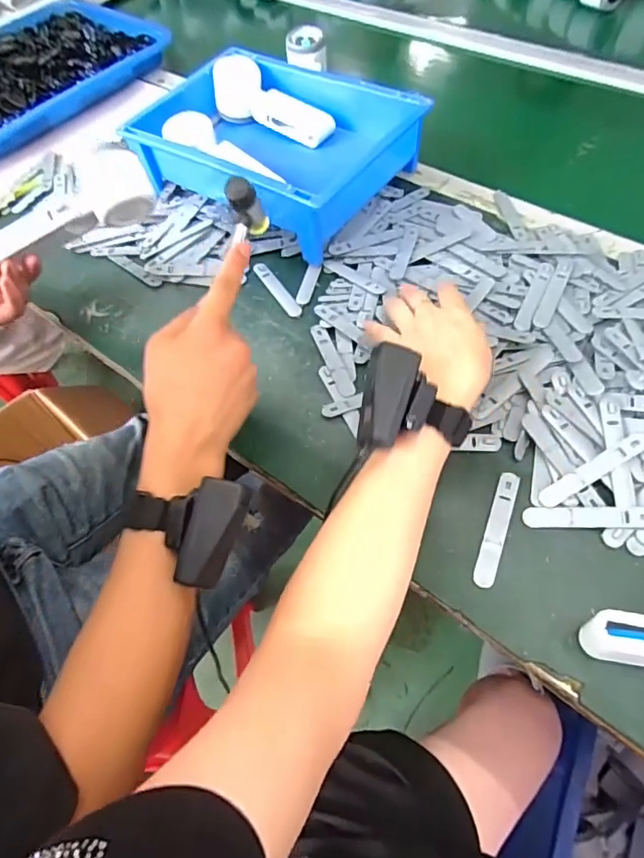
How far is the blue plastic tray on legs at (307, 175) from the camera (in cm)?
62.3
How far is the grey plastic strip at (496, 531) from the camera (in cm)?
39.3
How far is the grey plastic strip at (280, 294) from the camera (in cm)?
56.1
